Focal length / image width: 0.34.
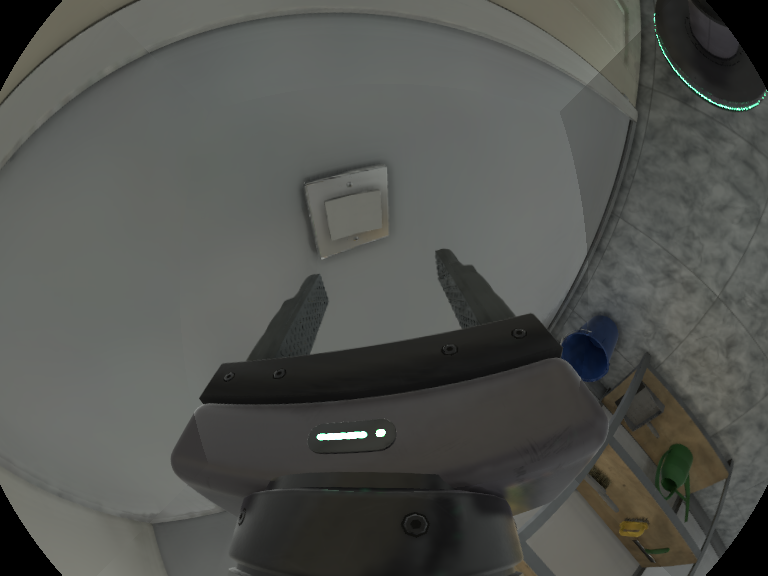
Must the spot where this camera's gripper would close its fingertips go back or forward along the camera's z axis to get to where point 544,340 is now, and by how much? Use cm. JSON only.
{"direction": "back", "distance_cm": 12.5}

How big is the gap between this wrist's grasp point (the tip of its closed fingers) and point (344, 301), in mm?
162

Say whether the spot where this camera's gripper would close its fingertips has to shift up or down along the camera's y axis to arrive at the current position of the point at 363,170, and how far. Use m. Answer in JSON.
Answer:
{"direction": "up", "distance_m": 0.105}

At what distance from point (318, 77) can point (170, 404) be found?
45.7cm

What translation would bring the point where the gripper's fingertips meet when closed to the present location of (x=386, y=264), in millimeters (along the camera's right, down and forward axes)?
(6, -23, 151)

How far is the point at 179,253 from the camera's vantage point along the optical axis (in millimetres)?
188

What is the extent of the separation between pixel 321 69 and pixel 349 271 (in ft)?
0.73

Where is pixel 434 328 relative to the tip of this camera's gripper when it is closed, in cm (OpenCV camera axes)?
(10.4, 8.9, 32.6)

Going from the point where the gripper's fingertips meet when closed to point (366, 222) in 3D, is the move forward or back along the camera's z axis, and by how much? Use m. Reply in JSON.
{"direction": "forward", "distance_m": 0.075}

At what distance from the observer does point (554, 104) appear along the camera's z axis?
0.30 meters

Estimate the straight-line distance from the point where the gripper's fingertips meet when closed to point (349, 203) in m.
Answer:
0.10

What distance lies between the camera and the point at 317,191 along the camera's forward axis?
0.22 metres

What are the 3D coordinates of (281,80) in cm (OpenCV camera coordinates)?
(-8.2, -16.6, 15.0)

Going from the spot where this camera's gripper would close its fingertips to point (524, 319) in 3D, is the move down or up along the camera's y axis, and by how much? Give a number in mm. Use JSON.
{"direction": "down", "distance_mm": 17}

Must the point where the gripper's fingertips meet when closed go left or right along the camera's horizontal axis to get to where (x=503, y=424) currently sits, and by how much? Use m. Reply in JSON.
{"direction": "right", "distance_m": 0.026}

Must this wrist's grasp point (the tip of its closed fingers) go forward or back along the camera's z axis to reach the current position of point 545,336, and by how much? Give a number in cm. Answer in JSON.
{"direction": "back", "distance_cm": 12.4}

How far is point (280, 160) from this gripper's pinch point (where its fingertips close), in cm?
13.4

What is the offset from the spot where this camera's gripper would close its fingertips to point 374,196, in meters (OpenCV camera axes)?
(-0.006, -0.082, 0.058)

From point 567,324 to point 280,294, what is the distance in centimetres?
155.3

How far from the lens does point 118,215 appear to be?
13.3cm
